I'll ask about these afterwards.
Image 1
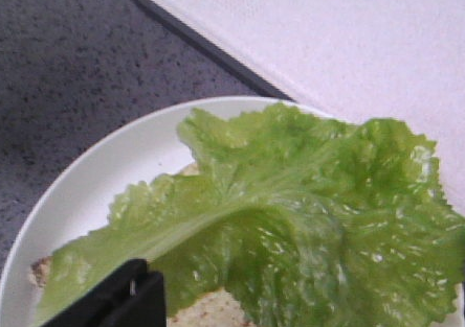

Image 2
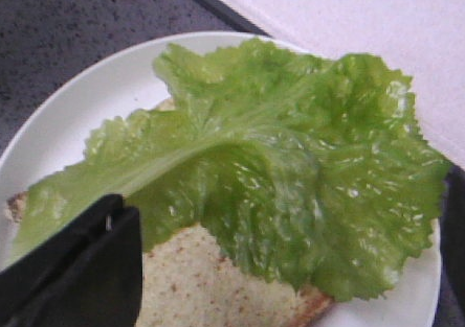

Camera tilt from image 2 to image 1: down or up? Up
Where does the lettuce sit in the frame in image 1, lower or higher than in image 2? Lower
